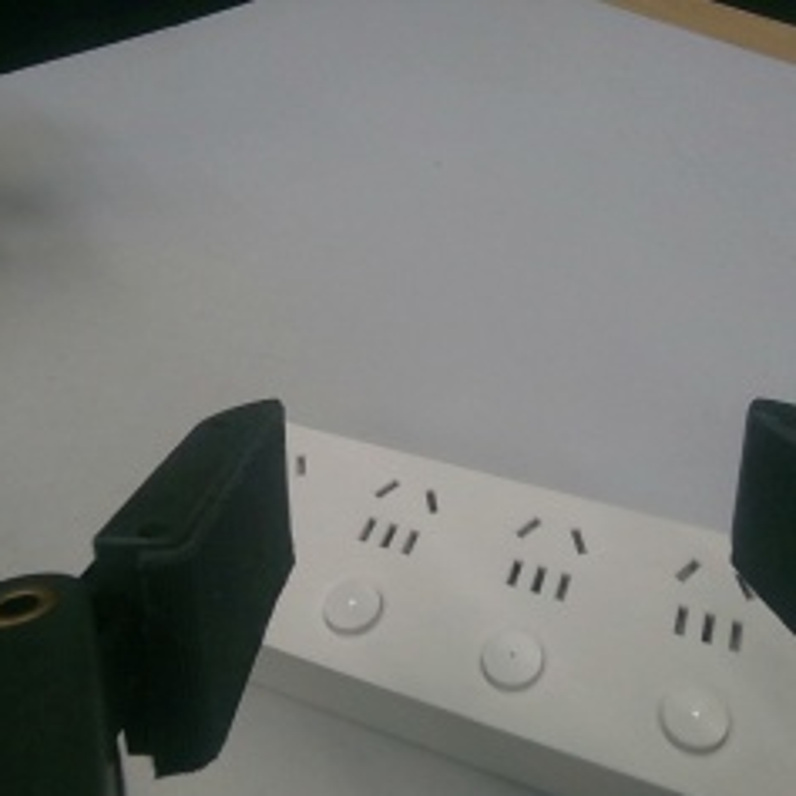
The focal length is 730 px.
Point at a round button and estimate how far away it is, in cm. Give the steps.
Pixel: (515, 659)
Endpoints: (481, 661), (542, 661)
Apparent size = 542 - 481 = 61 px
True size ≈ 1.4 cm
Distance from the camera = focal length * true size / apparent size = 730 * 1.4 / 61 = 16.8 cm
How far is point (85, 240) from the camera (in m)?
0.370
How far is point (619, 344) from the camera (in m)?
0.290
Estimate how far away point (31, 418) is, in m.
0.285
